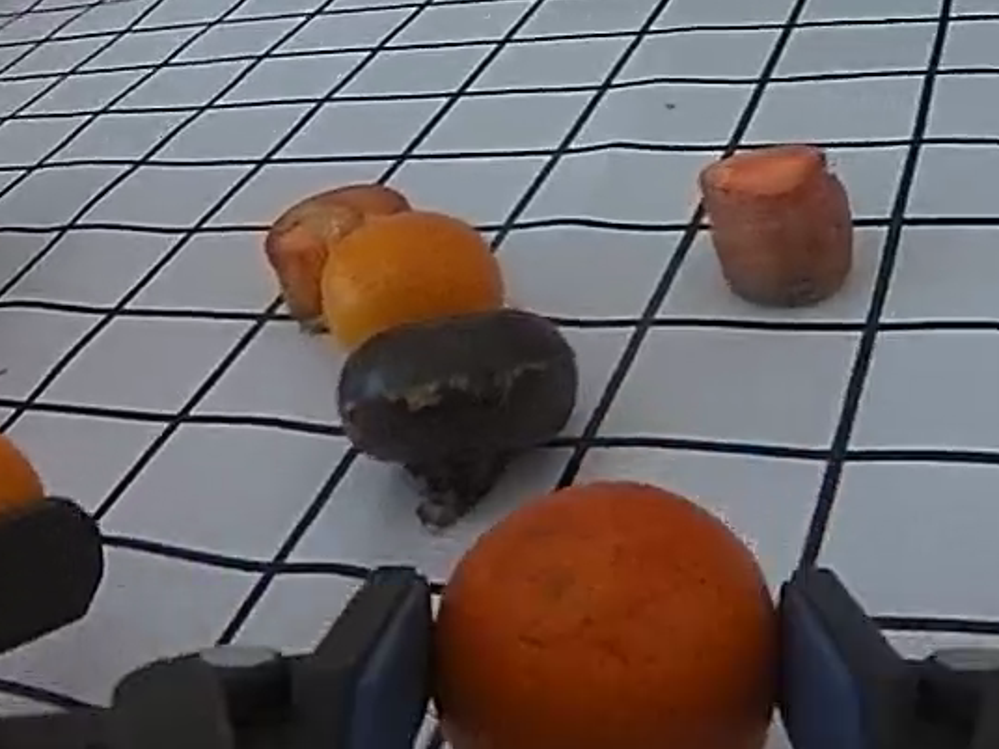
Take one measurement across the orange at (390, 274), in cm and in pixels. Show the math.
Physical size ~ 3.5 cm
Edges: (321, 294), (488, 247)
Apparent size = sqrt((488 - 321)**2 + (294 - 247)**2) = 173 px
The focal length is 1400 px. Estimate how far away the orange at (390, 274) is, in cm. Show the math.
Distance from the camera = focal length * physical size / apparent size = 1400 * 3.5 / 173 = 28.3 cm
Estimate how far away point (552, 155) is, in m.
0.367
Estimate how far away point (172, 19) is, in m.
0.544
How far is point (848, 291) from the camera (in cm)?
28.5
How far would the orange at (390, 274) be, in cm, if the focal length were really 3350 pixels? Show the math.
Distance from the camera = focal length * physical size / apparent size = 3350 * 3.5 / 173 = 67.8 cm
